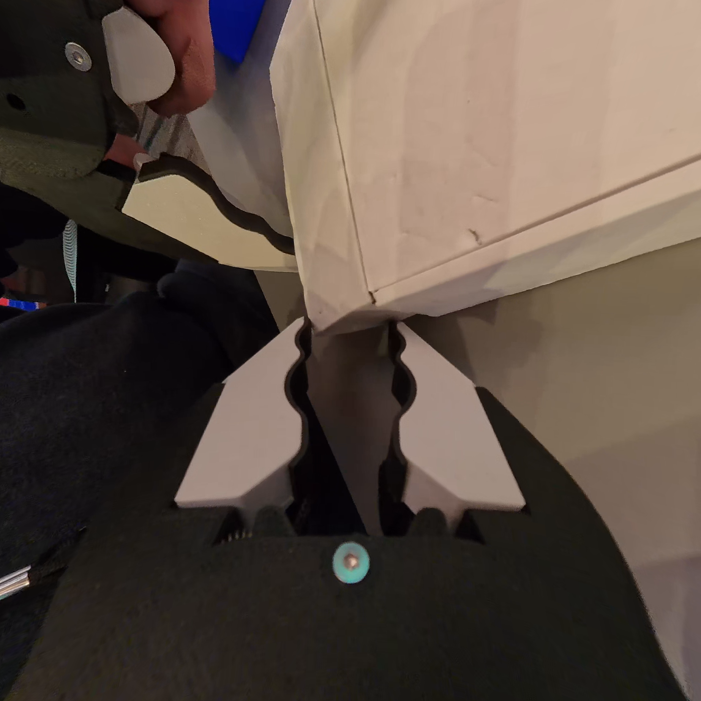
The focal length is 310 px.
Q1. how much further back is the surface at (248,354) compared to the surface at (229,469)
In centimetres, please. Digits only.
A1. 17

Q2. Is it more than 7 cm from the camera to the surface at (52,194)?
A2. yep

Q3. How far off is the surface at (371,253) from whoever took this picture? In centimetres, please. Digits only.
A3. 11

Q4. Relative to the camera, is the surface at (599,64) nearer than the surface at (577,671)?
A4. nope

